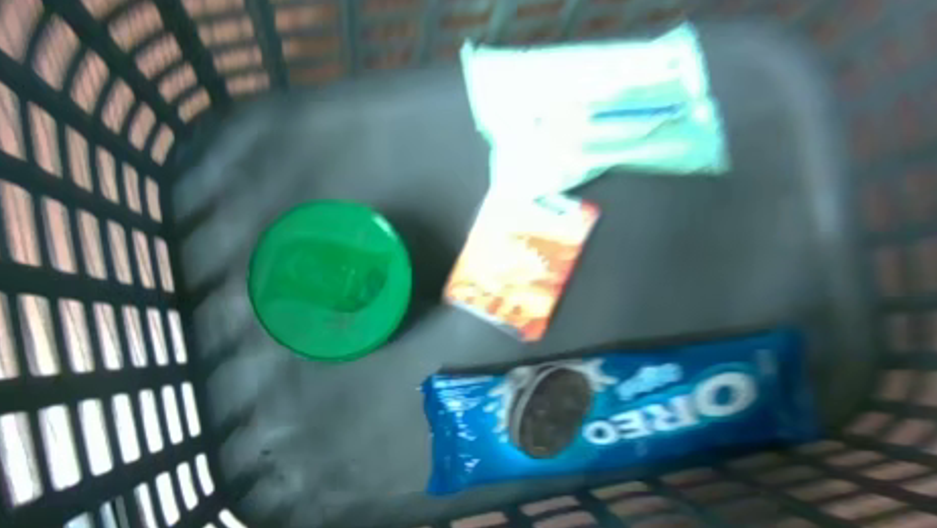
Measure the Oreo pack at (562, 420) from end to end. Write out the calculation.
True size ~ 19.7 cm
Edge pixels: (432, 438), (804, 389)
Size in pixels = sqrt((804 - 432)**2 + (438 - 389)**2) = 375 px
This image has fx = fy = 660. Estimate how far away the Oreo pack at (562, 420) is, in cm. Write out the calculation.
Depth = focal length * true size / size in pixels = 660 * 19.7 / 375 = 34.7 cm
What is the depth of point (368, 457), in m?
0.345
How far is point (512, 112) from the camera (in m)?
0.350
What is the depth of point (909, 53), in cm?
30.4
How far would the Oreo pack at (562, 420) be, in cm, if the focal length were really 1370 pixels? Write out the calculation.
Depth = focal length * true size / size in pixels = 1370 * 19.7 / 375 = 72.0 cm
